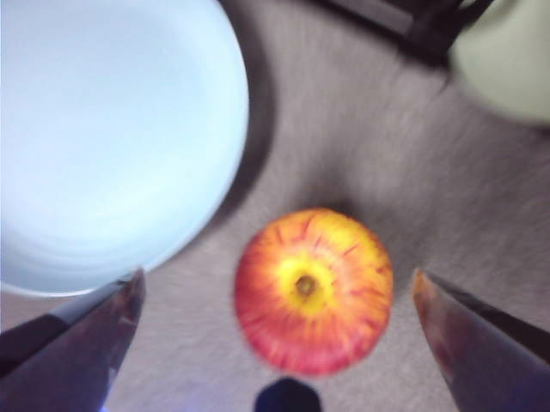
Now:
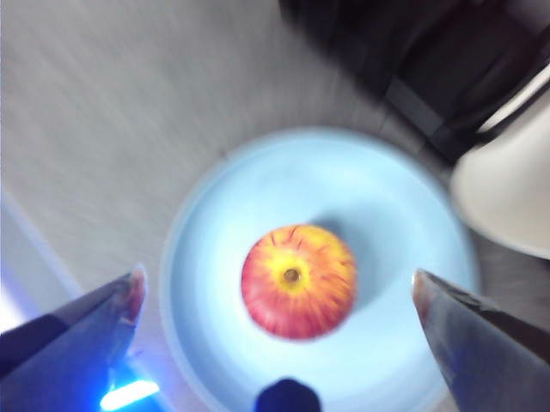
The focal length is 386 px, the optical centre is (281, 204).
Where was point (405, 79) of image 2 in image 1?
out of view
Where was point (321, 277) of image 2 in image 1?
moved
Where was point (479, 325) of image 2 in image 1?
on the gripper
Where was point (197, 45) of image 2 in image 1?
out of view
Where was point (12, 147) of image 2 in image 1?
out of view
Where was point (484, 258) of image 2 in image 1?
[257, 41]
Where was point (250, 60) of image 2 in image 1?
out of view
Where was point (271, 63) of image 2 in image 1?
out of view
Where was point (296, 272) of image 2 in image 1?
moved
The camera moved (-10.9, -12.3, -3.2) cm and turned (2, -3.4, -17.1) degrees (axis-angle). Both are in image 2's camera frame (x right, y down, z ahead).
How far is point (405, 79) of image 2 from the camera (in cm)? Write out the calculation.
Same point in image 1: out of view, so can't triangulate
Depth by eye ≈ 27.2 cm
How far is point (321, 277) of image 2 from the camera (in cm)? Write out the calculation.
Same point in image 1: it moved, so can't triangulate
Depth by eye ≈ 20.2 cm
